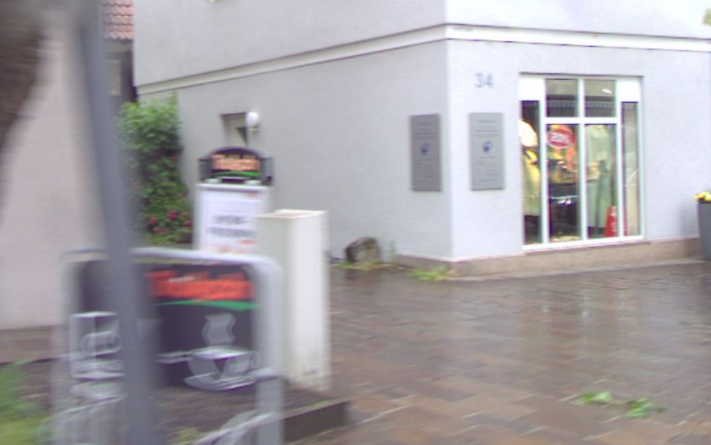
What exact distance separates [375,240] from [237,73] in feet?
15.2

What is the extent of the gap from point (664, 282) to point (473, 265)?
6.68 ft

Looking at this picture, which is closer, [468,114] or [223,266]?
[223,266]

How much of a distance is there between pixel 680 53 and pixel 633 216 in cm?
223

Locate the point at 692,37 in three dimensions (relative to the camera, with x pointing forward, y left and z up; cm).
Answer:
(1365, -458, 251)

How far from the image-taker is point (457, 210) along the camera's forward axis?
11307 millimetres

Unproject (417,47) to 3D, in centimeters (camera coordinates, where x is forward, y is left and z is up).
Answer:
(1155, -73, 211)

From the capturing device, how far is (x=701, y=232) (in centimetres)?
1390

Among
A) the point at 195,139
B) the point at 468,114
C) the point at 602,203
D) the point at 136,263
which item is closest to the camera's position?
the point at 468,114

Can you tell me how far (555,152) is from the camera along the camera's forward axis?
13049 millimetres

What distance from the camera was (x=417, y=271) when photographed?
442 inches

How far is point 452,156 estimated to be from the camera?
1126 centimetres

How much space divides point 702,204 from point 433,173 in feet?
14.9

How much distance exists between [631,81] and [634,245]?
2131 millimetres

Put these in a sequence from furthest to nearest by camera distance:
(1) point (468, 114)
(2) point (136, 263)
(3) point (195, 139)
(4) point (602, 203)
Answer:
(3) point (195, 139) → (4) point (602, 203) → (2) point (136, 263) → (1) point (468, 114)

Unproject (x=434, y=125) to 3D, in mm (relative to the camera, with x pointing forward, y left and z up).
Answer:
(11325, -908, 1138)

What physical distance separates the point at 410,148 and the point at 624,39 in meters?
3.35

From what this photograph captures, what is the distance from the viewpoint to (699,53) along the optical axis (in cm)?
1374

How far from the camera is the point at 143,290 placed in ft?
31.0

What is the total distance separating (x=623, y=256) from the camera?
13.1 m

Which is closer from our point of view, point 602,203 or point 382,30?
point 382,30

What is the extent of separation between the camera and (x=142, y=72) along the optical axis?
1815 cm
